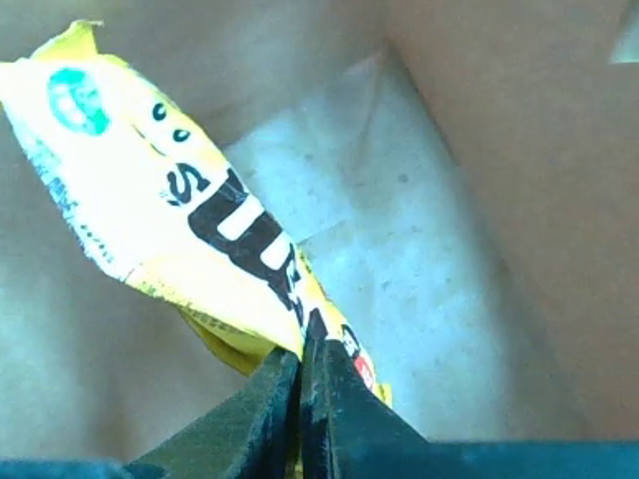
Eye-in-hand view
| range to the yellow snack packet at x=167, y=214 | 12.6 cm. |
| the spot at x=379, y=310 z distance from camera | 34.7 cm. |
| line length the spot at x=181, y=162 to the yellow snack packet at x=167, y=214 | 1.2 cm. |
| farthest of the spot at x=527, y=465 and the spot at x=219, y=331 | The spot at x=219, y=331. |
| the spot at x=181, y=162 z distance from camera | 13.0 cm. |
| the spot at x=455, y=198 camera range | 34.5 cm. |
